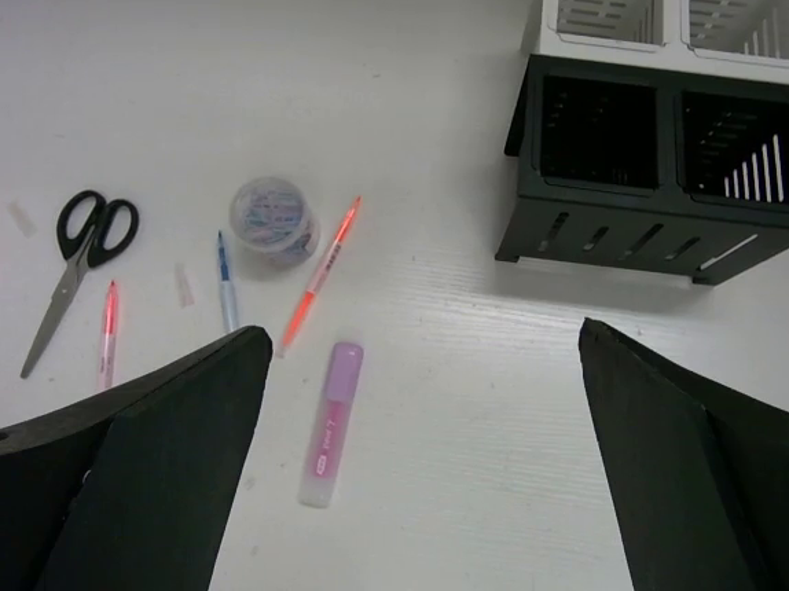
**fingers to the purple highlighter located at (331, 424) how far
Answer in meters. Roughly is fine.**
0.28 meters

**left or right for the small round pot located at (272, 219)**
left

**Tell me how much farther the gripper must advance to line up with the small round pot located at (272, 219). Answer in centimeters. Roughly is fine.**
21 centimeters

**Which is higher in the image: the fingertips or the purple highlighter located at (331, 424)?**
the fingertips

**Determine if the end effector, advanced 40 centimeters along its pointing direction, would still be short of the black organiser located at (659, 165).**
no

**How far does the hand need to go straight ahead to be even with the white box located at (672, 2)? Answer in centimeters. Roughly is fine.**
30 centimeters

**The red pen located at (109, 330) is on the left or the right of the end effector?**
left

